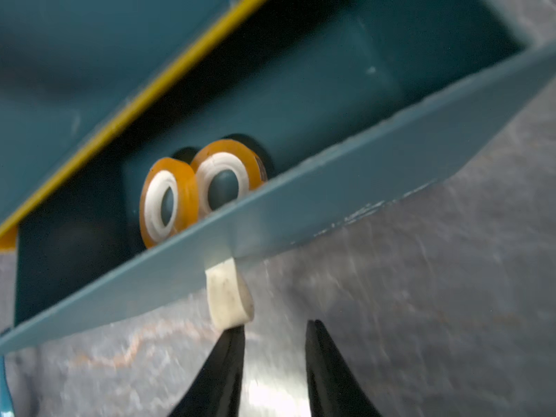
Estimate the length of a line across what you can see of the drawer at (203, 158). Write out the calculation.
Actual size ≈ 18.1 cm
Edge pixels: (18, 241), (509, 23)
Apparent size = √((509 − 18)² + (241 − 23)²) = 537 px
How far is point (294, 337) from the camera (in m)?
0.110
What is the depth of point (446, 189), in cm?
9.3
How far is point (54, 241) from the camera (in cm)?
11.9
